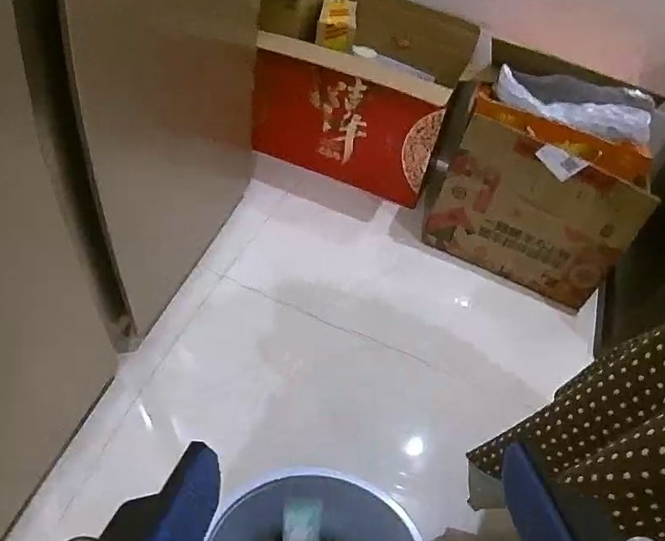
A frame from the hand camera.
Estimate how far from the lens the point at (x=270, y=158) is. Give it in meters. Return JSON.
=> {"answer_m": 1.214}
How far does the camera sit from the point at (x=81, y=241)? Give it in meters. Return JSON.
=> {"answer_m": 0.637}
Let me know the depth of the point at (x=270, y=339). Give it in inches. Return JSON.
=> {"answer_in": 35.8}
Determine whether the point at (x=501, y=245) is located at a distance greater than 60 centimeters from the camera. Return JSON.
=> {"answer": true}
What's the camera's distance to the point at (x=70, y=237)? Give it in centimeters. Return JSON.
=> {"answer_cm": 61.3}
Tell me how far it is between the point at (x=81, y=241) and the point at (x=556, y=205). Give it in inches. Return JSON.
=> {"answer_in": 31.6}
